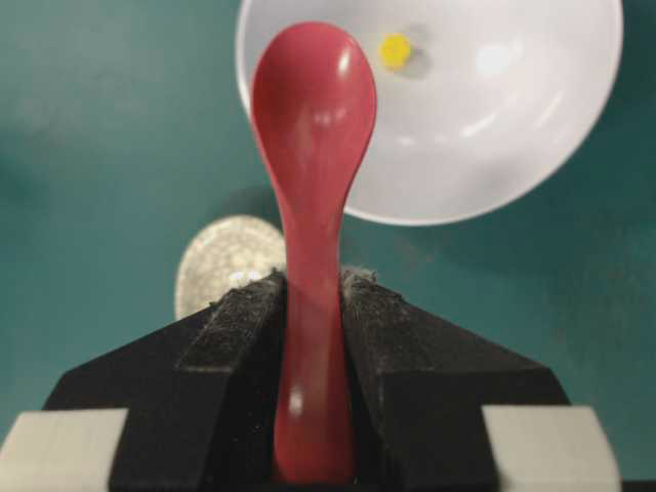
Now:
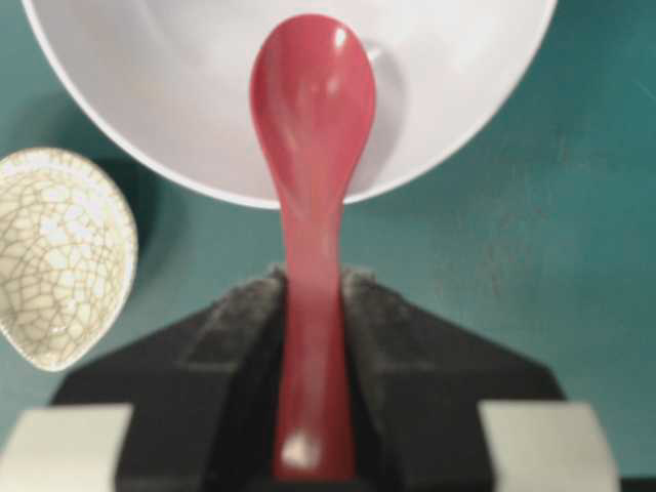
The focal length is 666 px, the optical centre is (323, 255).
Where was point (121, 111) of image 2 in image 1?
hidden
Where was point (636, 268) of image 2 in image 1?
out of view
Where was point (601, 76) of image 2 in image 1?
out of view
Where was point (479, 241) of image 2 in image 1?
[591, 293]
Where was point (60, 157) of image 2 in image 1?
[250, 222]
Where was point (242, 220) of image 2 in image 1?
[384, 281]
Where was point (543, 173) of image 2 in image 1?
[642, 231]
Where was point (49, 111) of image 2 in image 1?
[242, 201]
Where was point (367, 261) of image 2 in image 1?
[491, 314]
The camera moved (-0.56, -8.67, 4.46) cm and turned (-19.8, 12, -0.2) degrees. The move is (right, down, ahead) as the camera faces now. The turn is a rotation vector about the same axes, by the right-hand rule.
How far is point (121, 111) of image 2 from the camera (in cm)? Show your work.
Same point in image 1: hidden, so can't triangulate
Estimated depth ≈ 19.7 cm
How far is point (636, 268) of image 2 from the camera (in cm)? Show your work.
Same point in image 1: out of view, so can't triangulate
Estimated depth ≈ 28.0 cm
